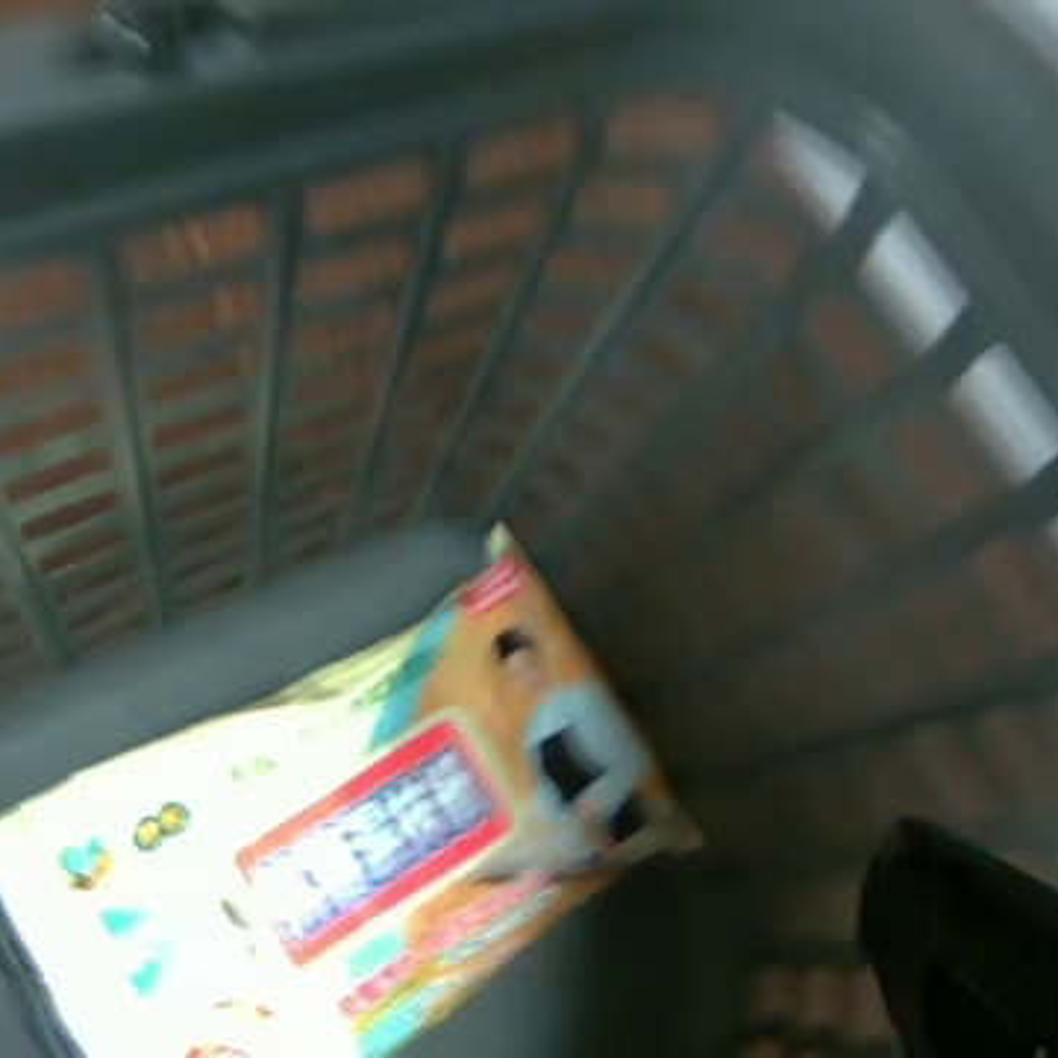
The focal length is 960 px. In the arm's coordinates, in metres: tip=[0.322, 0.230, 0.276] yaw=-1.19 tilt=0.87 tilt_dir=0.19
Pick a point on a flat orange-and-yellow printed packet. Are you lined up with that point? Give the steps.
Flat orange-and-yellow printed packet: at (371, 824)
Going straight down, the gripper lands at: (237, 902)
Offset right in the image ~ 0.042 m
Offset up in the image ~ 0.025 m
Image right, in the arm's axes = (cos(yaw), sin(yaw)) = (cos(-1.19), sin(-1.19)) = (0.372, -0.928)
Image up, in the arm's axes = (-sin(yaw), cos(yaw)) = (0.928, 0.372)
Move = offset right * image right + offset up * image up = 0.042 * (0.372, -0.928) + 0.025 * (0.928, 0.372) = (0.039, -0.030) m
Goal = tip + move = (0.322, 0.230) + (0.039, -0.030) = (0.361, 0.200) m
Length of the move = sqrt(0.039**2 + (-0.030)**2) = 0.049 m
Lined up (within 0.02 m)? 0.049 >= 0.02, so no
